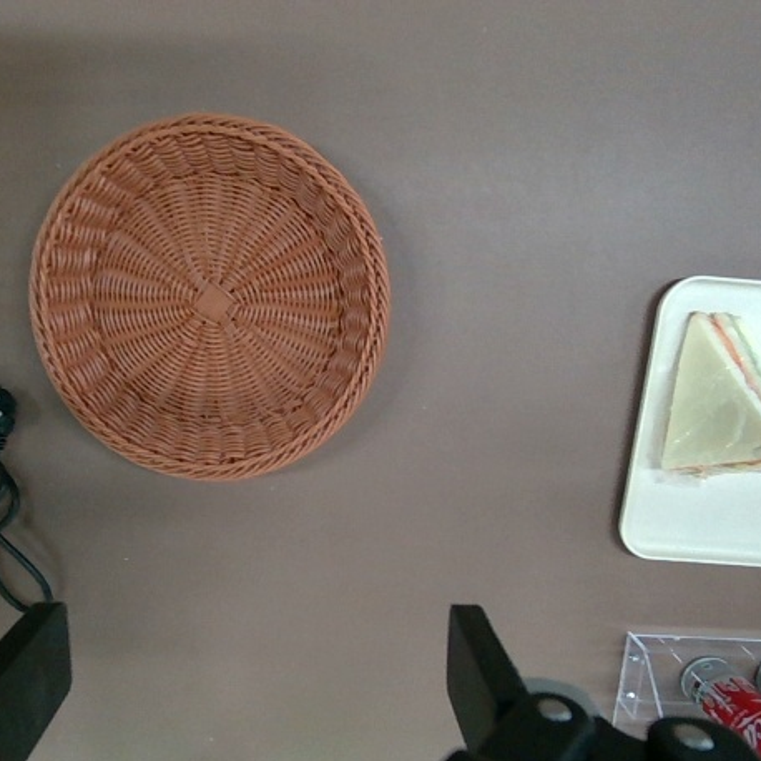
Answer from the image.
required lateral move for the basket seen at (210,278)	Left
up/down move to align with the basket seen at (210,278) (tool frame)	Up by 3.8 inches
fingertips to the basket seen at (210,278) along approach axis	16.5 inches
